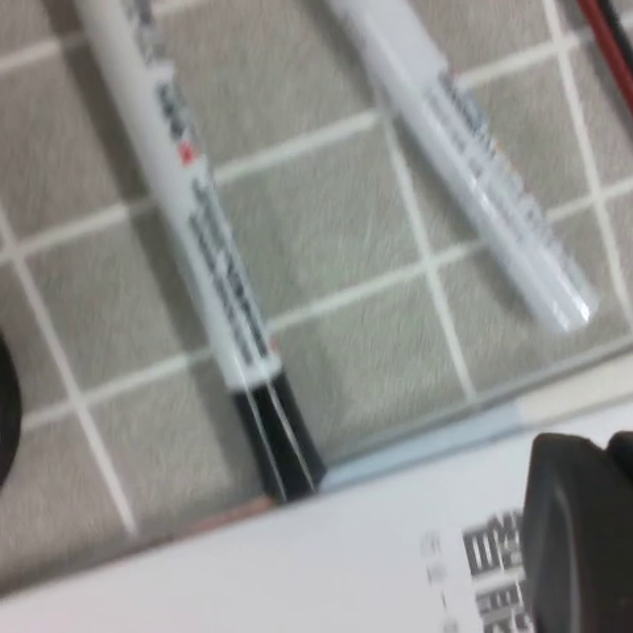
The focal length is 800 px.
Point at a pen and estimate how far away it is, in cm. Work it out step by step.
Position in the image: (137, 71)
Edges: (175, 254), (231, 232)
Apparent size = sqrt((231 - 175)^2 + (254 - 232)^2) = 60 px
Real size: about 1.4 cm
Distance from the camera = focal length * real size / apparent size = 800 * 1.4 / 60 = 18.7 cm
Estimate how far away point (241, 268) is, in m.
0.187
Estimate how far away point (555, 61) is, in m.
0.200
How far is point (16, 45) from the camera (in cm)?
18.3
